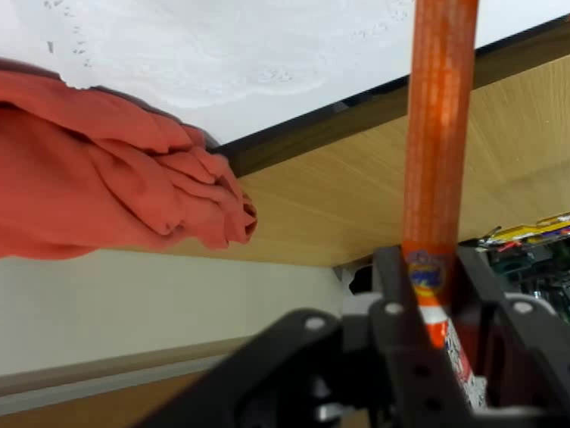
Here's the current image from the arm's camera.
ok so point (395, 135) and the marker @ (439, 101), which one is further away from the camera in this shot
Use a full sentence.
Of point (395, 135) and the marker @ (439, 101), the one sitting further away is point (395, 135).
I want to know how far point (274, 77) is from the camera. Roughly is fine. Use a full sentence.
The range from the camera to point (274, 77) is 43 centimetres.
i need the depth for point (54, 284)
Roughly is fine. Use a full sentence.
The distance between the lens and point (54, 284) is 74 centimetres.
